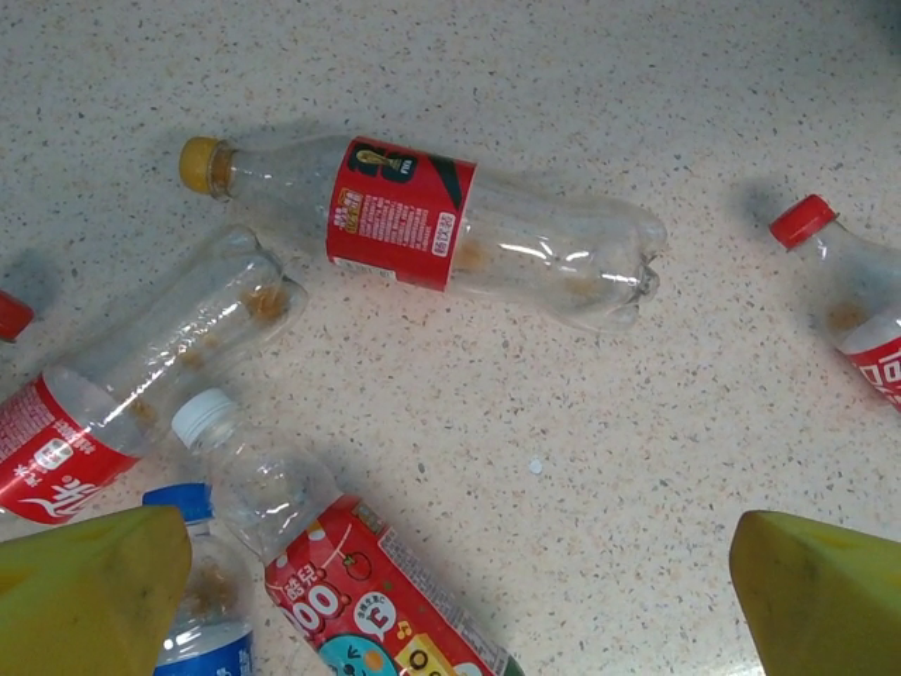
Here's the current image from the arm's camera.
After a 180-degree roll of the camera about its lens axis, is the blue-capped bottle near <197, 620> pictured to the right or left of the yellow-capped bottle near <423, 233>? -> Right
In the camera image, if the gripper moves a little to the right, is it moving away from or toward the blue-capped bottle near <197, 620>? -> Away from
